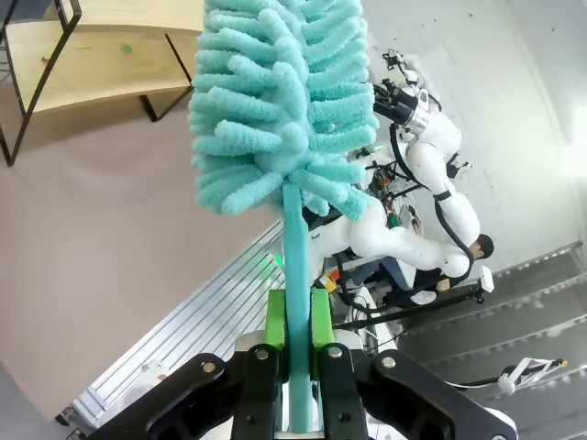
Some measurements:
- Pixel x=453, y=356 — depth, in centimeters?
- 299.0 cm
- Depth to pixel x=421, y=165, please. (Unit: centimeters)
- 85.5 cm
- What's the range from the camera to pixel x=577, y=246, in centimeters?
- 306.1 cm
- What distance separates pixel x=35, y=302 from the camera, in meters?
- 0.428 m
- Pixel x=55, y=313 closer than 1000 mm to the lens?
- Yes
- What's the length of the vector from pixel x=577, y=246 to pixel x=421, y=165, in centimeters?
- 389.5 cm
